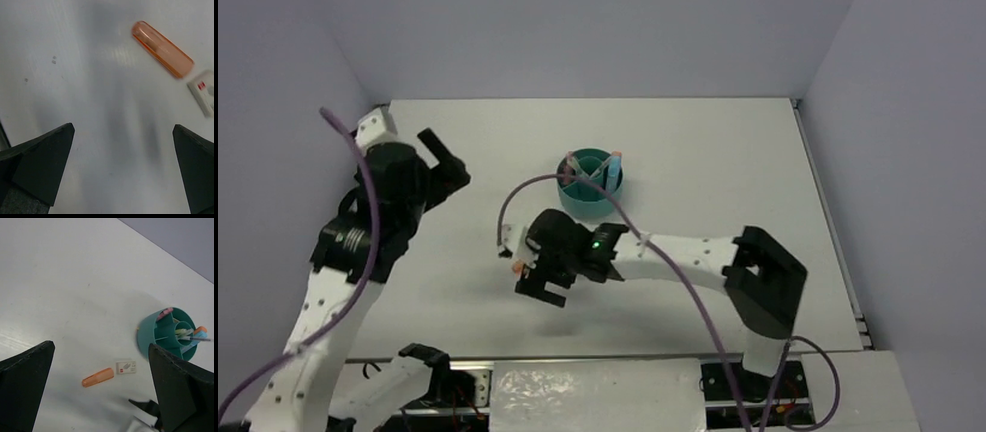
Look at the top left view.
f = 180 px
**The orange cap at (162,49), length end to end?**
8 cm.

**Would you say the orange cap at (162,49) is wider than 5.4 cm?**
nope

